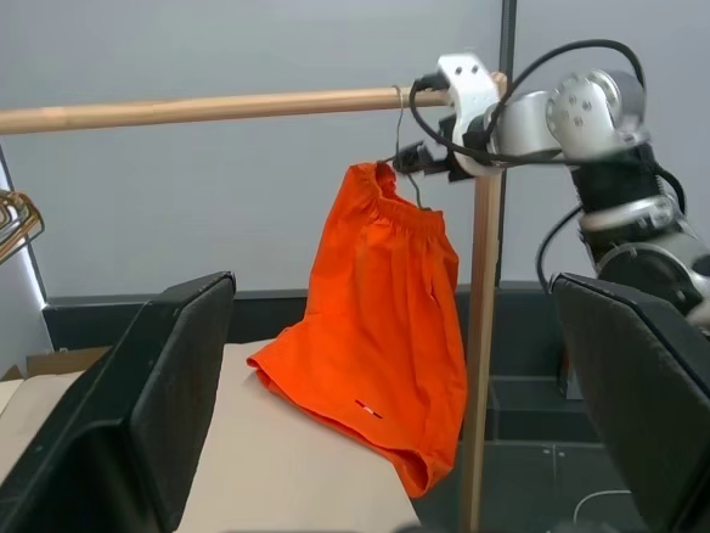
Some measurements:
how much further is the spot at (379, 347) than the spot at (613, 107) from the cam
Answer in mm.
215 mm

Which is farther away in this picture, the spot at (193, 400) or the spot at (344, 196)?
the spot at (344, 196)

Which of the wooden rail at (190, 110) and the spot at (226, 302) is the camera farther from?
the wooden rail at (190, 110)

What distance is the spot at (438, 319) from the camera at (mm)?
522 mm

